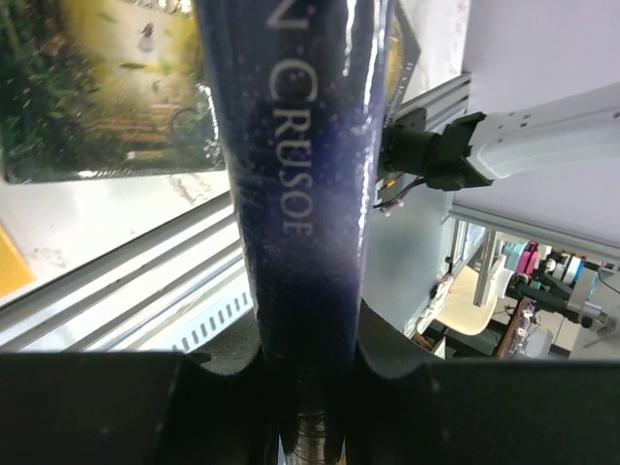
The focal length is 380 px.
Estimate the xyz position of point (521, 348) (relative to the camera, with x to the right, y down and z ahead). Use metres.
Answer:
(1.919, 1.069, 3.505)

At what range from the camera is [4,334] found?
0.778 feet

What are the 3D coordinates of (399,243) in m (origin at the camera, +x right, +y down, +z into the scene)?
(0.153, 0.018, 0.694)

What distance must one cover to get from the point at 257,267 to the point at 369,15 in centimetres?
4.3

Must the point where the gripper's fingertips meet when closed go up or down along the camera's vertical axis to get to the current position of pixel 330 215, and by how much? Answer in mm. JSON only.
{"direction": "up", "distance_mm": 21}

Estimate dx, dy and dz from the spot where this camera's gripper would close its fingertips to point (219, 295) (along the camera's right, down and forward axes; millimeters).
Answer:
(-94, 43, 226)

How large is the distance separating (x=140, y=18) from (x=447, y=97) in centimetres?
56.7

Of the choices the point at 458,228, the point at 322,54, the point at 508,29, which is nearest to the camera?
the point at 322,54

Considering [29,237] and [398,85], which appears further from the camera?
[398,85]

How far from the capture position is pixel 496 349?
317.9 cm

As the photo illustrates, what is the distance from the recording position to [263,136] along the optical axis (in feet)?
0.170

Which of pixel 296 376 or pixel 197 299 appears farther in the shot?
pixel 197 299

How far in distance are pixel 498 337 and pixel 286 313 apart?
3.671 meters

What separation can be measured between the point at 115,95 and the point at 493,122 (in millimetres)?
371

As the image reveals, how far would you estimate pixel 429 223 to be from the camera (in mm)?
790

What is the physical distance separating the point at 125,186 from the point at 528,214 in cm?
77.1

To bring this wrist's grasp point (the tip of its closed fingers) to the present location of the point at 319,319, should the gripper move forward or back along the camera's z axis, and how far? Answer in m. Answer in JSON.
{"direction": "back", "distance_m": 0.077}

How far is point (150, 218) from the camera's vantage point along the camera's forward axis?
294 mm

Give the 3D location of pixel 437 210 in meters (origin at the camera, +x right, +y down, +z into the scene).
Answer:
(0.256, -0.048, 0.799)

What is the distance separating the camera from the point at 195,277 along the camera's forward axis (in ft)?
1.131

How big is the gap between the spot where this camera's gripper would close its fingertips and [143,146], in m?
0.176

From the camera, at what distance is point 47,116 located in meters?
0.210

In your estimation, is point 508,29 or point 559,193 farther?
point 559,193

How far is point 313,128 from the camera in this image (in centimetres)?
5.1

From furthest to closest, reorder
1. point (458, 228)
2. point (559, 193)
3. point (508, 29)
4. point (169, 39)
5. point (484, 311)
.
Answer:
point (484, 311)
point (458, 228)
point (559, 193)
point (508, 29)
point (169, 39)

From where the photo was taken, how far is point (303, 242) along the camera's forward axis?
0.201ft

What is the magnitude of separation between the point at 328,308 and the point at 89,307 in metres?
0.268
